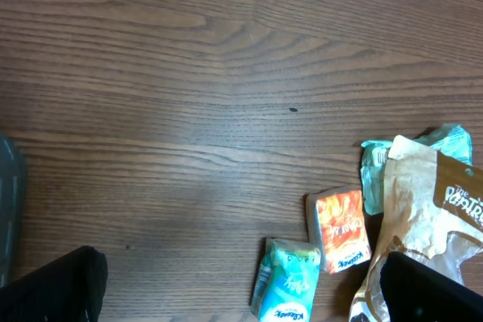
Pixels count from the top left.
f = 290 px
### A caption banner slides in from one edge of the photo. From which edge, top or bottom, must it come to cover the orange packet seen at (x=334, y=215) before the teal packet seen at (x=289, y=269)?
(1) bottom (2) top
(2) top

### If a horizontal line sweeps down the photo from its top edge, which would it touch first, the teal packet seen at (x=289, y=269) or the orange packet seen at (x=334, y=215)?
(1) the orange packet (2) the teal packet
(1) the orange packet

